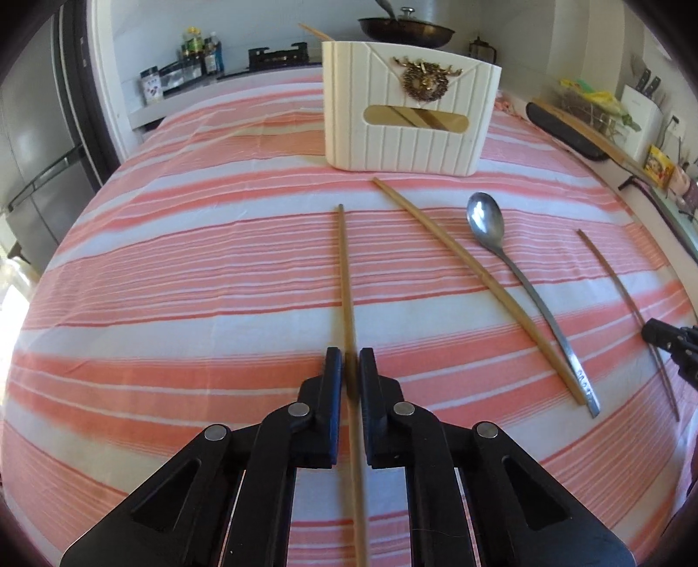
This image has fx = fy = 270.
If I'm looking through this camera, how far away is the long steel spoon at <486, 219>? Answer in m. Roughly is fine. Looks like 0.17 m.
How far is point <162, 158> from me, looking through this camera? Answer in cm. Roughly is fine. It's 29 cm away.
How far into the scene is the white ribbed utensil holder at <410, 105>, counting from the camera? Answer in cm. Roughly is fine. About 18 cm.
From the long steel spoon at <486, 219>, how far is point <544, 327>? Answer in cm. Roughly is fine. About 9 cm apart.
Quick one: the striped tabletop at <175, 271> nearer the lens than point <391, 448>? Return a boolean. false
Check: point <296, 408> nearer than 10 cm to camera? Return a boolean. true
